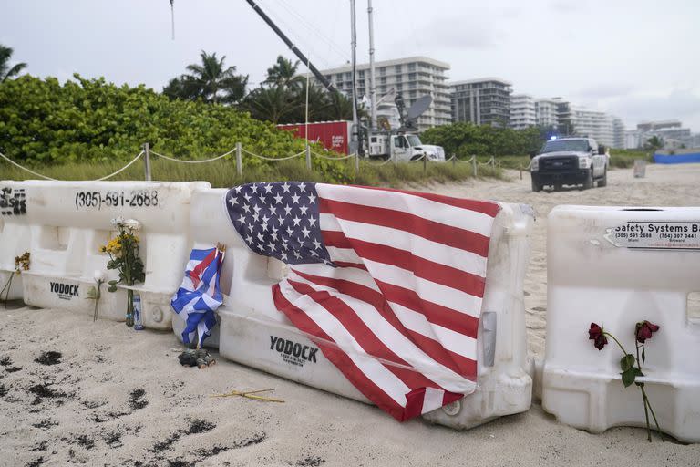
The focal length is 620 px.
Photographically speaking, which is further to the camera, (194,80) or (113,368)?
(194,80)

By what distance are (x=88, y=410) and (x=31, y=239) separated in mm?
2903

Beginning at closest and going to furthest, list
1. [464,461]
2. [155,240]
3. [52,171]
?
[464,461]
[155,240]
[52,171]

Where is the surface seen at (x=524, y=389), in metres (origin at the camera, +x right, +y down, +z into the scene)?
(0.89, 0.79, 3.13)

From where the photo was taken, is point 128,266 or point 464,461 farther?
point 128,266

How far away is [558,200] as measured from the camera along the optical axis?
1582 centimetres

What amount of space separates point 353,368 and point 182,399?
1.00 meters

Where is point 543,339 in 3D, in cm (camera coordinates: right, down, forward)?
(137, 75, 436)

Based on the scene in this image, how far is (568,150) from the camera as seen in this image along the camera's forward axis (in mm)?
19188

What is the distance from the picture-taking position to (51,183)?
555 cm

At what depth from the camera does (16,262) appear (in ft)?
18.6

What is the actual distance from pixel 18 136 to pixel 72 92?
7.56ft

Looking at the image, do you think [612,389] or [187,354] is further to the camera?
[187,354]

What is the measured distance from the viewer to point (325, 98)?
163ft

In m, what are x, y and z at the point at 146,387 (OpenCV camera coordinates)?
(-1.23, 0.92, 3.72)

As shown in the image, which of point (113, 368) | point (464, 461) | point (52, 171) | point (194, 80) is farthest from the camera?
point (194, 80)

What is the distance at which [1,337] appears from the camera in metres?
4.71

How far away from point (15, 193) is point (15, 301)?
1018 millimetres

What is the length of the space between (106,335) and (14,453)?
1.81 metres

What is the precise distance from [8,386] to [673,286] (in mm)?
3819

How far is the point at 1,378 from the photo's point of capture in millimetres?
3896

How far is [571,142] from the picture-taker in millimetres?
19531

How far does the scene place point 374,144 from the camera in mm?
31016
